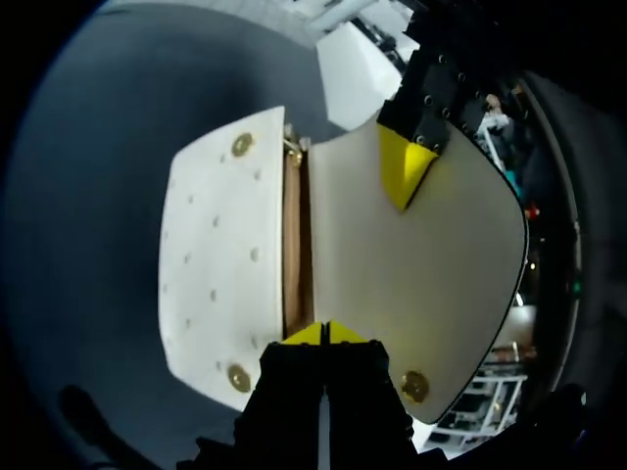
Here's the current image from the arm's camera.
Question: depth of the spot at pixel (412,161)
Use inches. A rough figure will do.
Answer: roughly 3 inches

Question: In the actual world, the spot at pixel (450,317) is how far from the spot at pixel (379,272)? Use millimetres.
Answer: roughly 49 millimetres

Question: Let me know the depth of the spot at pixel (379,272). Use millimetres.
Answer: roughly 115 millimetres

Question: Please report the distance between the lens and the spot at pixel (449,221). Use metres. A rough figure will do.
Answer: roughly 0.08 metres

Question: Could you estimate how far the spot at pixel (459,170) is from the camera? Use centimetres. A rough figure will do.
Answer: roughly 7 centimetres

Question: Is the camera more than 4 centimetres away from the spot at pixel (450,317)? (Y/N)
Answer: Y

